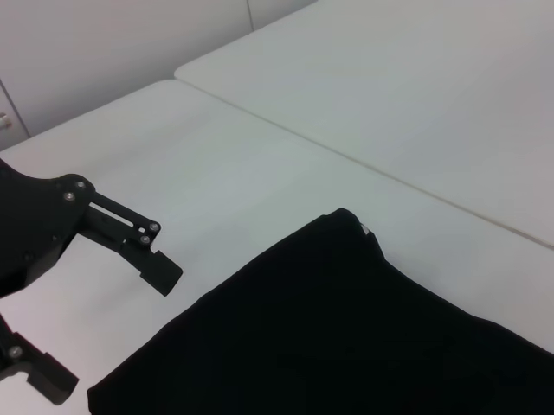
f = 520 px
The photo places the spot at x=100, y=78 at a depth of 77.0 cm.
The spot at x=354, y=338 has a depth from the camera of 34.9 cm.
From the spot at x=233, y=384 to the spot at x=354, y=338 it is 8.4 cm.
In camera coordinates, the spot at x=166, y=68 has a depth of 82.1 cm.
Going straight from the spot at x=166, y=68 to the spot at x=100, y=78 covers 10.3 cm.
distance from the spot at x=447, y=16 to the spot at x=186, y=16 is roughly 38.5 cm
